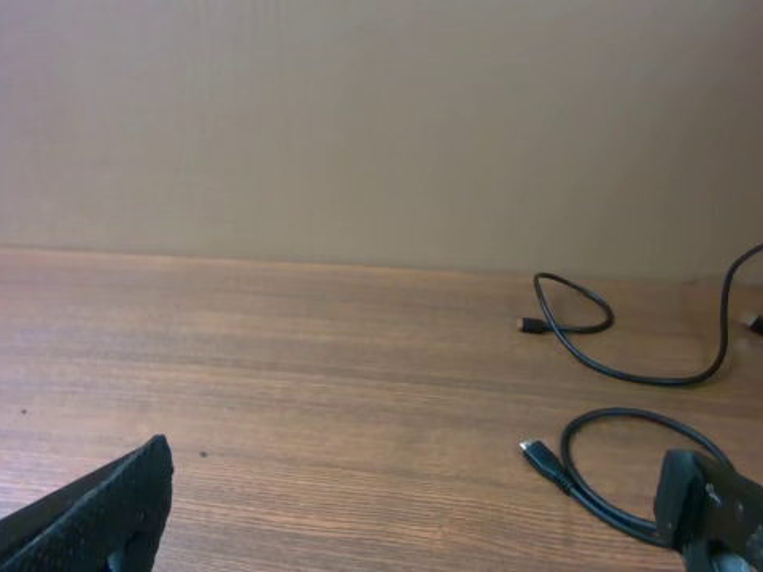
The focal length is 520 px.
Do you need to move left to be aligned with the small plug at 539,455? No
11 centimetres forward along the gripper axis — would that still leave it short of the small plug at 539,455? Yes
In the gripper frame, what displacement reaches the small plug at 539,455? Right: 7.7 centimetres, down: 17.6 centimetres and forward: 19.5 centimetres
